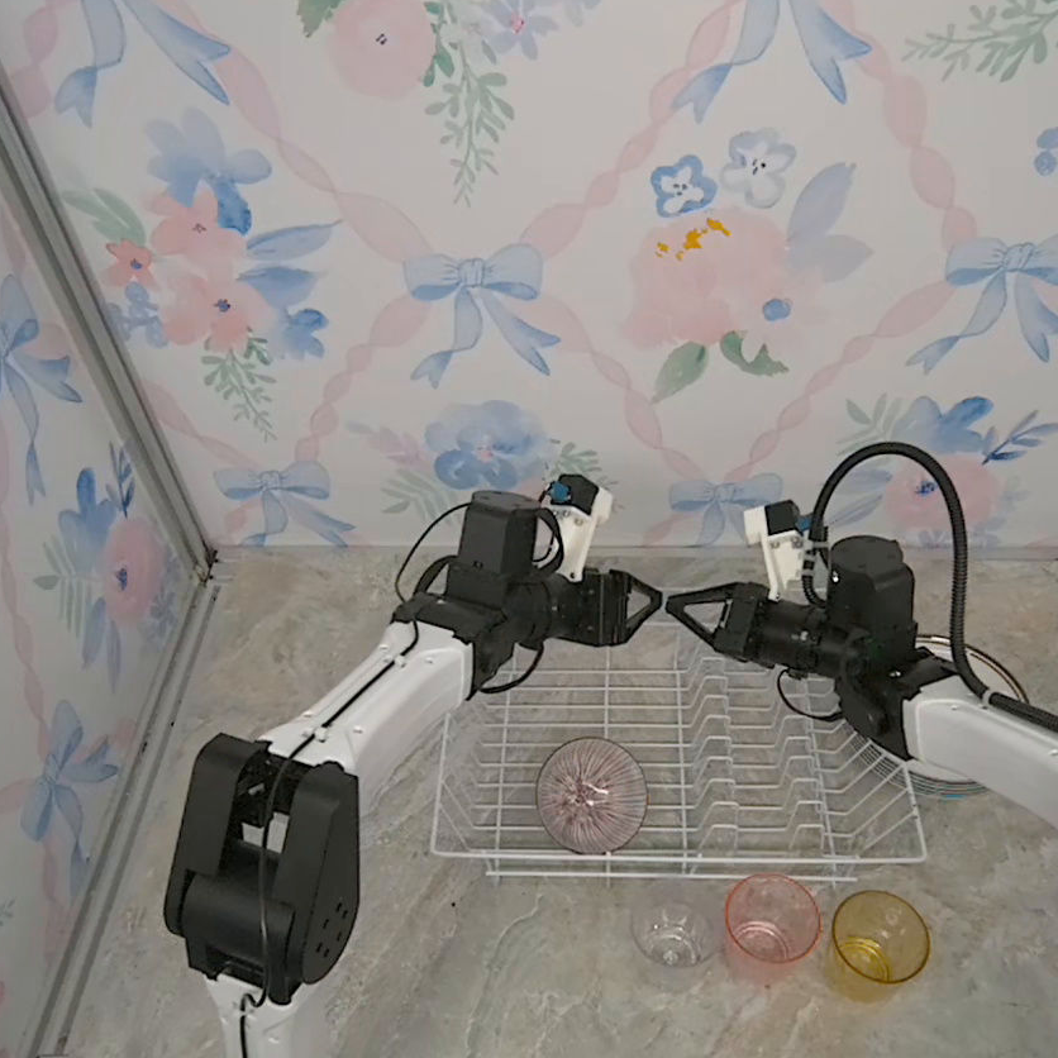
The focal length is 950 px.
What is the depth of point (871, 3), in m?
0.795
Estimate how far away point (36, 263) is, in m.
0.917
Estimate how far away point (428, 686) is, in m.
0.637
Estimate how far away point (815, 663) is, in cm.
80.6
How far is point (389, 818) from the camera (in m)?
0.991
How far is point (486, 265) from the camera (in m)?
0.973
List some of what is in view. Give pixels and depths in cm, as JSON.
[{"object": "pink glass cup", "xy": [770, 930], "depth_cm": 90.6}]
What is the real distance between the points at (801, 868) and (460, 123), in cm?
78.3
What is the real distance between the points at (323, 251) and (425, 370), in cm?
16.2
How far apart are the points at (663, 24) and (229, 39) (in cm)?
37.4
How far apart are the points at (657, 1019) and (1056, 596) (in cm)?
73.9
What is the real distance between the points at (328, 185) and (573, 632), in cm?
49.4
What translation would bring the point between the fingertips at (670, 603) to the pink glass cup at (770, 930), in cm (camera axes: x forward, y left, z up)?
1.4, -9.7, -31.3
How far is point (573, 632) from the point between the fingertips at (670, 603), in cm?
10.6
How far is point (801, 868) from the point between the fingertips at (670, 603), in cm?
30.5
